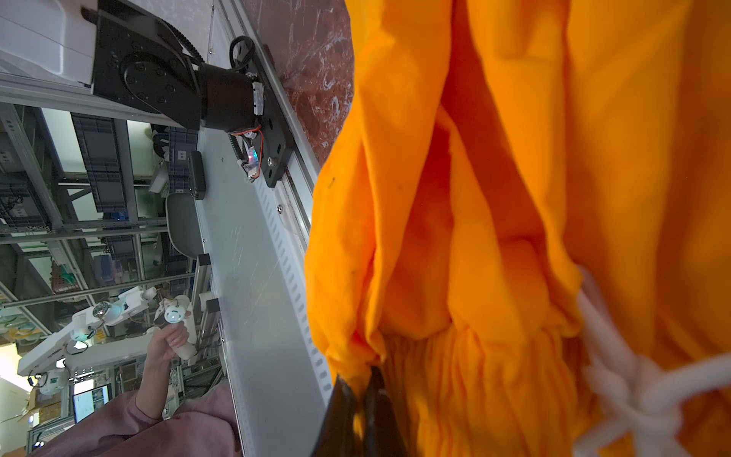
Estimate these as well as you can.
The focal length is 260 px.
**Question:** I wonder if point (475, 352) is further away from the camera than point (85, 34). True or false?
**Answer:** false

**Question:** Depth to point (278, 34), please.
**Answer:** roughly 282 mm

**Question:** What depth would a depth sensor at the camera report for point (240, 409)?
**Answer:** roughly 518 mm

**Question:** Can you estimate how far point (343, 395) is from point (240, 409)?
**Answer:** roughly 577 mm

**Question:** depth check: point (203, 174) vs point (342, 429), which is farther
**Answer:** point (203, 174)

